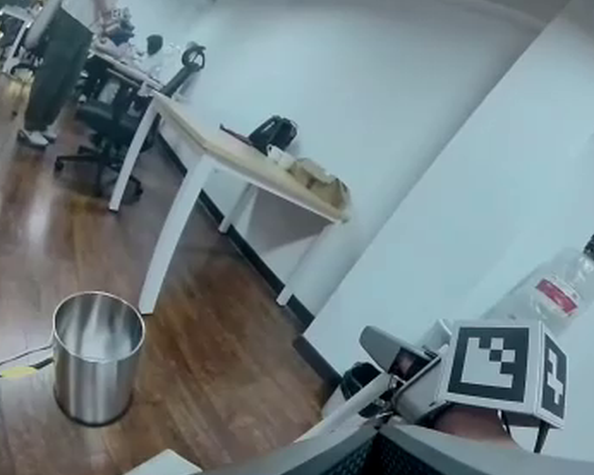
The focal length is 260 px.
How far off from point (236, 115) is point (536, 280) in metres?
2.83

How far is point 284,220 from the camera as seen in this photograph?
196.6cm

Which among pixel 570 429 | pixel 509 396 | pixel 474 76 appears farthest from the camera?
pixel 474 76

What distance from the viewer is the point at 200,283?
1510 mm

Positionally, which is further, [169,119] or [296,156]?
[296,156]

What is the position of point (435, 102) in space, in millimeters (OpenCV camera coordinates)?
(790, -889, 1416)

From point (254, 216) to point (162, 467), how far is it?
5.878 ft

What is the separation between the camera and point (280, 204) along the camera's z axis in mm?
2020

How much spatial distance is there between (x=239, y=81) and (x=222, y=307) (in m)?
2.49

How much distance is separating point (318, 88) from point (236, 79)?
1294 mm

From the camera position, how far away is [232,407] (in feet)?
2.91

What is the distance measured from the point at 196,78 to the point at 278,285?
3.35 m

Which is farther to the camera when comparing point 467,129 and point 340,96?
point 340,96

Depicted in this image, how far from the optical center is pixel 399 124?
5.047ft

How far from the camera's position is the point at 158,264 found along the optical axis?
103.1cm

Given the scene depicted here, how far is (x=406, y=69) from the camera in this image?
62.70 inches

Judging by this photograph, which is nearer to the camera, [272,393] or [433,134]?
[272,393]

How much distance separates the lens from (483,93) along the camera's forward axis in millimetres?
1235

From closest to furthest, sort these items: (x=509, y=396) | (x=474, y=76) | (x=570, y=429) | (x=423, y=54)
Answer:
1. (x=509, y=396)
2. (x=570, y=429)
3. (x=474, y=76)
4. (x=423, y=54)

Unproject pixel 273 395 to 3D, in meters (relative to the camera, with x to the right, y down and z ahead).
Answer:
(-0.136, 0.679, 1.031)

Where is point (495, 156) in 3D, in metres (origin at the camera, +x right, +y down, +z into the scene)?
(0.867, -0.422, 0.963)

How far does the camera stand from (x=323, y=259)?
1692 millimetres

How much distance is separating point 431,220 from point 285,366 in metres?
1.03
